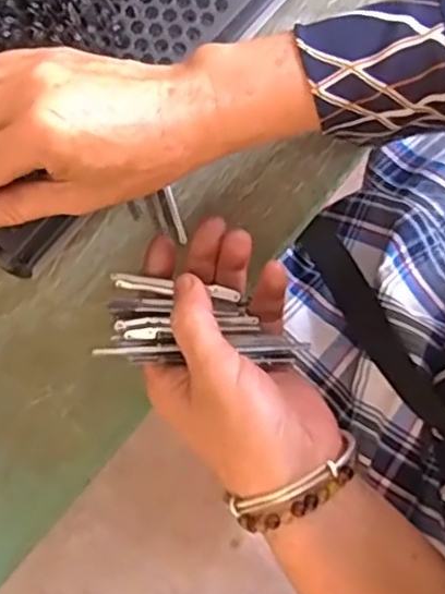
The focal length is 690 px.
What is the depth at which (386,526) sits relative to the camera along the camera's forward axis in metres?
0.336

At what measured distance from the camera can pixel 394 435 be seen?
1.398 ft

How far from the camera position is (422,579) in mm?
334

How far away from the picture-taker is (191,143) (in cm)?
29.7

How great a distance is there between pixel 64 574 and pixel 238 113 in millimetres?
875

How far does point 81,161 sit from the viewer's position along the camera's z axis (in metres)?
0.278

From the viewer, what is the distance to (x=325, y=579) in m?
0.319

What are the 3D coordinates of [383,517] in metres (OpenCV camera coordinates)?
(0.071, 0.094, 0.338)

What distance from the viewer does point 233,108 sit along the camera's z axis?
294mm

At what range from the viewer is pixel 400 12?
11.69 inches

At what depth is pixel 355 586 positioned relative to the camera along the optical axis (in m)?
0.318

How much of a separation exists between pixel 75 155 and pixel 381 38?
0.474ft

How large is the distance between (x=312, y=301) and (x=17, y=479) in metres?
0.214

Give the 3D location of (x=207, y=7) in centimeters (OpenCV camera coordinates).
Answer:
(-0.8, -16.2, 36.5)

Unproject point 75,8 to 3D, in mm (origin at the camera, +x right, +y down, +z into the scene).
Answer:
(-79, -157, 351)
